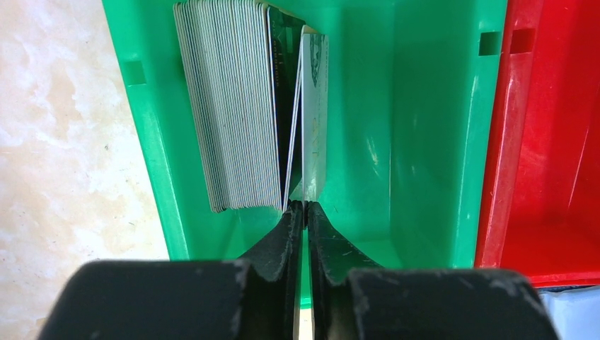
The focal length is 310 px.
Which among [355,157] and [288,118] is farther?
[355,157]

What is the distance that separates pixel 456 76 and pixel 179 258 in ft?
0.400

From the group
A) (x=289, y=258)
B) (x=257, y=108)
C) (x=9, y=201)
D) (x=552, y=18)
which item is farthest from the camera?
(x=9, y=201)

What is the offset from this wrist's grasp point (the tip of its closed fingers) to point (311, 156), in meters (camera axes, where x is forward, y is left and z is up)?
(-0.009, -0.003, 0.025)

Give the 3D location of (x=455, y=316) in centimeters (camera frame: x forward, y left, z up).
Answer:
(3.0, -1.5, -1.5)

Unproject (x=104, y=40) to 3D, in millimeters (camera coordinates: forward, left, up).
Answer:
(161, 107, 69)

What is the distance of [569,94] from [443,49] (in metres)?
0.122

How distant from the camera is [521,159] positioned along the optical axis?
189mm

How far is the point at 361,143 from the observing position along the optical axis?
0.182m

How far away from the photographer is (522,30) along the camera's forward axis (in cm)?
9.2

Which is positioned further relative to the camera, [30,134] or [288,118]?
[30,134]

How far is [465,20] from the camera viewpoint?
3.76 inches

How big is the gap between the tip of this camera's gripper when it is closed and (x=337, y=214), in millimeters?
54

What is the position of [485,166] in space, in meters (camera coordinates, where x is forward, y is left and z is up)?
(0.107, -0.064, 0.001)

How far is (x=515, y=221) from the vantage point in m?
0.201

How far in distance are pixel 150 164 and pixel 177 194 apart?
0.045ft

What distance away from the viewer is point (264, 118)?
0.123m

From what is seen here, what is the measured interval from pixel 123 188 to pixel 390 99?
0.171m

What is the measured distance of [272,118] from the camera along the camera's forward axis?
0.402ft

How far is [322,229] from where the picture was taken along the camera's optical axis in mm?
106

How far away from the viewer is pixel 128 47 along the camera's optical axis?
93 mm

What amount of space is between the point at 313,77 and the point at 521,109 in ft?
0.259

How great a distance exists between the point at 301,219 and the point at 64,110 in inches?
6.08

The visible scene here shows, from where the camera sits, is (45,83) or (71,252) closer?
(45,83)

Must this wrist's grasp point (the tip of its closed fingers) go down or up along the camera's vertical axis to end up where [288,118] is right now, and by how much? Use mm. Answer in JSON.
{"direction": "up", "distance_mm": 41}

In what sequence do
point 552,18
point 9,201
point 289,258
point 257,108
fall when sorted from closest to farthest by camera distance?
1. point 289,258
2. point 257,108
3. point 552,18
4. point 9,201

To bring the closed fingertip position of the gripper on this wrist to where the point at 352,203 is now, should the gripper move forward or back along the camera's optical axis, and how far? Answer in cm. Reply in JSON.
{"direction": "forward", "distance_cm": 4.6}
